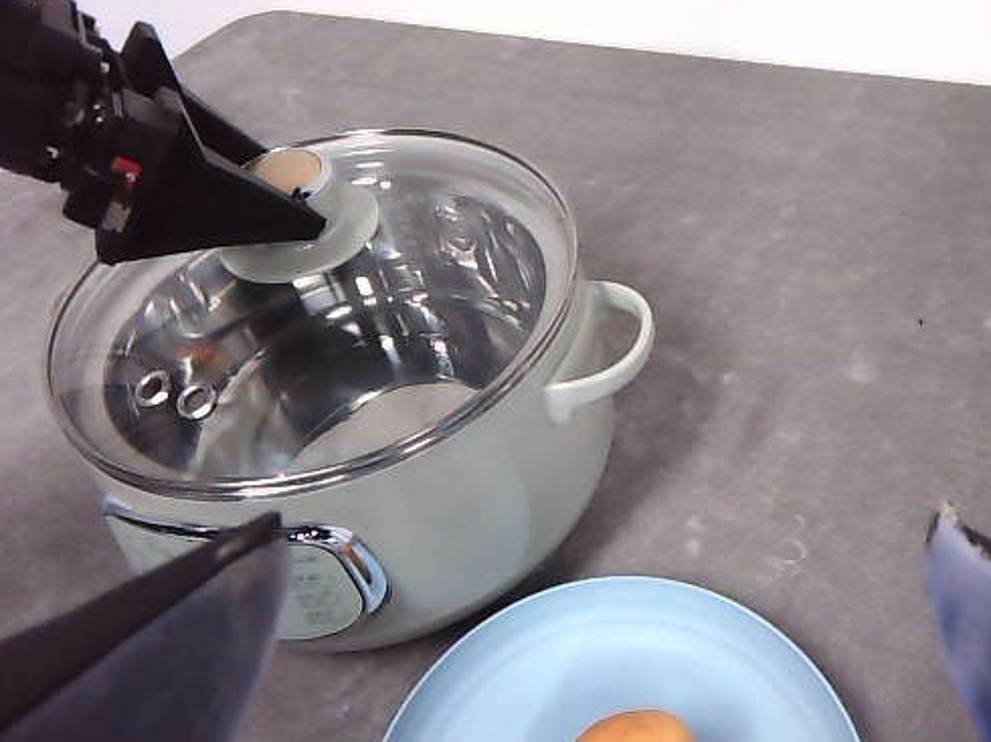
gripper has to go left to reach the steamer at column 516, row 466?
yes
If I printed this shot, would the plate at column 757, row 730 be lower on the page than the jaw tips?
yes
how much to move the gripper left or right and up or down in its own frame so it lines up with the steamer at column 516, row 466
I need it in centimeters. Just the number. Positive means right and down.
[-3.9, 10.8]
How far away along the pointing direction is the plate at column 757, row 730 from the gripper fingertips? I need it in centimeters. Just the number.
18.7
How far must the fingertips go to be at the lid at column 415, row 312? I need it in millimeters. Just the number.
400
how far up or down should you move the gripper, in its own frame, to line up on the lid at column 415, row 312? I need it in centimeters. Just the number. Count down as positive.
8.8
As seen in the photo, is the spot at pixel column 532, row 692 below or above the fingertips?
below
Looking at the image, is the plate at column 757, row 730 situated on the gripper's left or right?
right
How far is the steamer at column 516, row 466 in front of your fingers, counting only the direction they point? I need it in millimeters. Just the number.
228
